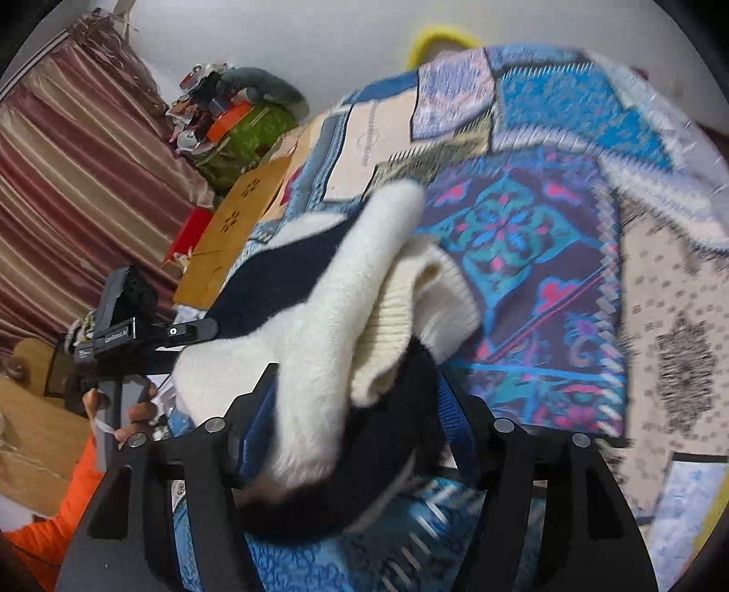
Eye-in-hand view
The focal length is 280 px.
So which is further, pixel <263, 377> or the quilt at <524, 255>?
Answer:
The quilt at <524, 255>
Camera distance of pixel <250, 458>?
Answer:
About 2.7 in
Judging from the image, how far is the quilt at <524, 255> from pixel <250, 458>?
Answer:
About 6.9 in
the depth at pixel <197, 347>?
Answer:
About 7.2 in
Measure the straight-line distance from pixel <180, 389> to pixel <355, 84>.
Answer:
About 62.1 in
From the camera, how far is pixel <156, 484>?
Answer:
About 2.0 in
